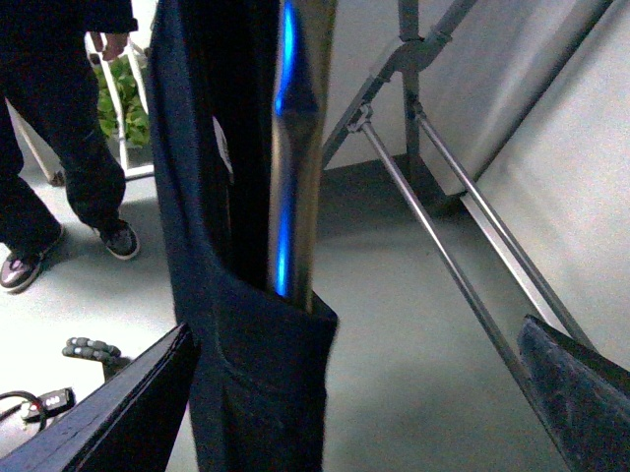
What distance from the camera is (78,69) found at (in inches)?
32.73

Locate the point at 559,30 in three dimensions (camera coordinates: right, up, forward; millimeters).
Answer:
(551, 474, 876)

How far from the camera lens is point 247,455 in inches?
3.82

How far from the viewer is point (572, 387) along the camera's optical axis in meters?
0.08

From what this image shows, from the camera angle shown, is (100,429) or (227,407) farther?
(227,407)

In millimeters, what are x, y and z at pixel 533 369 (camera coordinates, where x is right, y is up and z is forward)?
(53, -31, 94)

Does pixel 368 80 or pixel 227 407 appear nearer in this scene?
pixel 227 407

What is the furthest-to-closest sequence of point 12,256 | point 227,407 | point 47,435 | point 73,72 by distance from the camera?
point 12,256 → point 73,72 → point 227,407 → point 47,435

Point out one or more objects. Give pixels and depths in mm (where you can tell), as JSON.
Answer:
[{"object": "floor", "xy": [98, 305]}, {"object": "shirt", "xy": [247, 365], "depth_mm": 91}, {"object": "potted plant", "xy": [123, 98]}]

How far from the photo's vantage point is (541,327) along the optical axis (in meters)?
0.09

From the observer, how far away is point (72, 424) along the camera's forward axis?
0.07m

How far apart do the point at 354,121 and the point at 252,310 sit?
3.059 feet

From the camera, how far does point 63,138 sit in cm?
90.9

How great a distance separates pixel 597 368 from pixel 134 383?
90 mm

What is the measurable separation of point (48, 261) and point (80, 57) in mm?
657

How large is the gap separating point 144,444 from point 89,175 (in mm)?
1120

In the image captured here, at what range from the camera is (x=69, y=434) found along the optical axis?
0.210 ft

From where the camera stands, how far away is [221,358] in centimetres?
9.6
